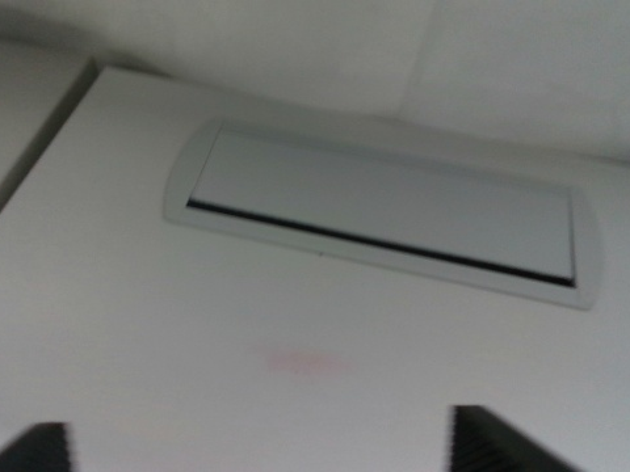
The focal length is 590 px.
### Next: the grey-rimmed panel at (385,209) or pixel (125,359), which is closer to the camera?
Pixel (125,359) sits closer.

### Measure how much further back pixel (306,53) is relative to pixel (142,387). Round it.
That's about 0.12 m.

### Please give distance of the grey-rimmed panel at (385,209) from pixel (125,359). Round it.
I'd say 0.22 m.

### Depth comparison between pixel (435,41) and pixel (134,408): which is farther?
That would be pixel (435,41).

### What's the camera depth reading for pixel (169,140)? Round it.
The depth is 0.52 m.

